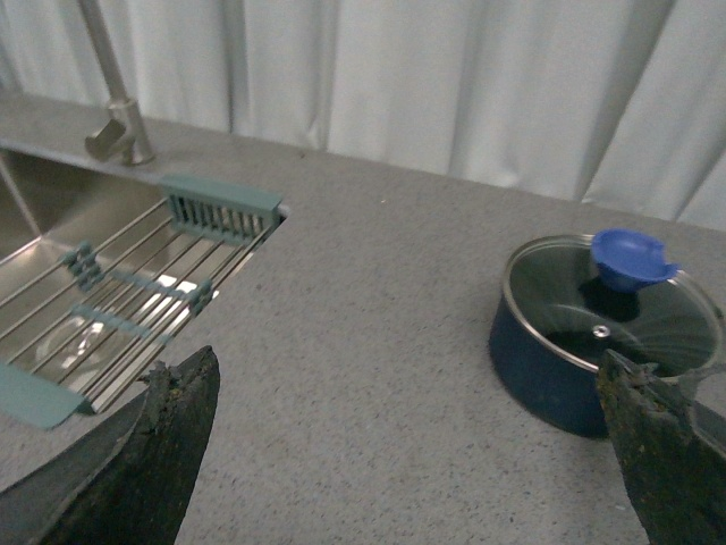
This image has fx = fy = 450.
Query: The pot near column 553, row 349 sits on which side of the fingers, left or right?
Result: Right.
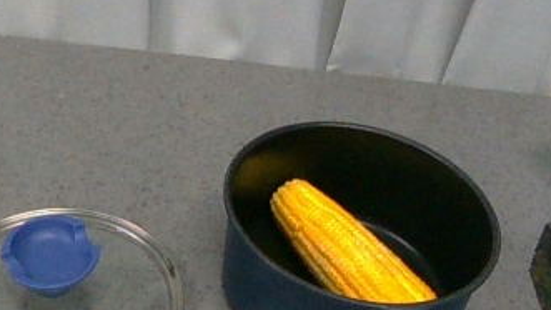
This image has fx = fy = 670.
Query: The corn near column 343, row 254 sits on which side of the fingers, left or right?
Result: Right.
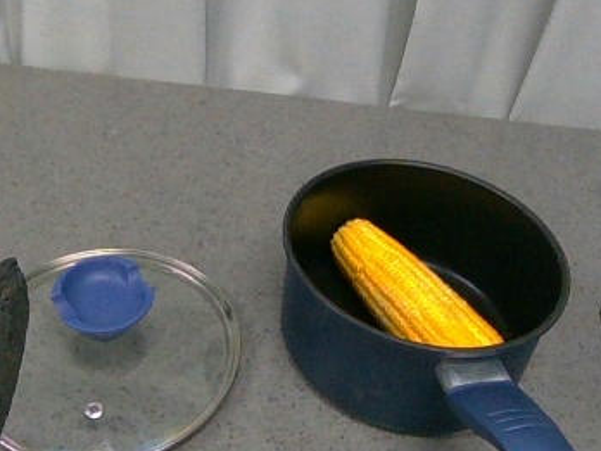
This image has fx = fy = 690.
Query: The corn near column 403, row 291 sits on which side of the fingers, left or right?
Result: Right.
